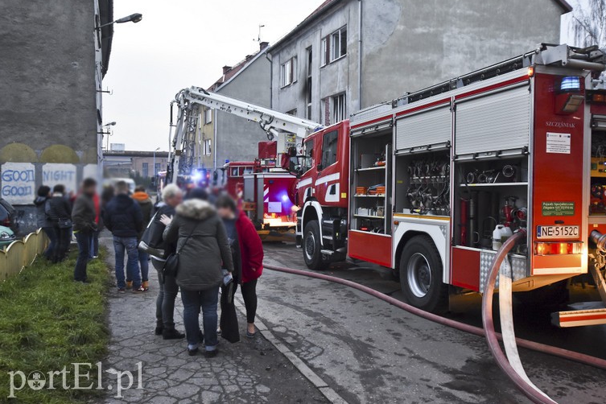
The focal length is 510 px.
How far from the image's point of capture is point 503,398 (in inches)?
170

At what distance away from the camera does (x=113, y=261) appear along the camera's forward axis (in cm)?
959

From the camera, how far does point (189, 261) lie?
14.2 feet

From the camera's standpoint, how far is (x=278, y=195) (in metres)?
13.7

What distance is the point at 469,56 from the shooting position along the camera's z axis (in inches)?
787

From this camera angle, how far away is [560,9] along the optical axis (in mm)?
20664

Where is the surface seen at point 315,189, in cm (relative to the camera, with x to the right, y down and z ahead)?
(26, -27, 1086)

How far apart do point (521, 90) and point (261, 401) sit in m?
4.10

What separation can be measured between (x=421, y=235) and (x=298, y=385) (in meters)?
3.51

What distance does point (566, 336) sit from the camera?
6241mm

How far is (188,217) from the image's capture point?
1.96m

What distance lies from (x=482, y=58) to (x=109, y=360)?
18926 mm

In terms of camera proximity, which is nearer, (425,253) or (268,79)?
(425,253)

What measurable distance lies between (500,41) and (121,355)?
19.4 meters

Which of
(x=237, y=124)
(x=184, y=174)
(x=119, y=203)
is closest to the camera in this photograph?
(x=119, y=203)

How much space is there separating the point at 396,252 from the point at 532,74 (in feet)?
11.3

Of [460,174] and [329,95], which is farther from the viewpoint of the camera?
[329,95]

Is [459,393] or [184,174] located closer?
[184,174]

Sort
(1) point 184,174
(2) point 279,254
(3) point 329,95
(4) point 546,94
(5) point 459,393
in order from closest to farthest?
(1) point 184,174, (5) point 459,393, (4) point 546,94, (2) point 279,254, (3) point 329,95

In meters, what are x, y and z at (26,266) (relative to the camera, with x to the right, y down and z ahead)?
(-4.26, 1.00, 7.94)

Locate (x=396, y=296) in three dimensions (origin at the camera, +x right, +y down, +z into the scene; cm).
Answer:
(152, 154, 834)

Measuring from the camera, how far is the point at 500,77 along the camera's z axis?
5749mm

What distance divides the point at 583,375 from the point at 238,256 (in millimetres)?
3502
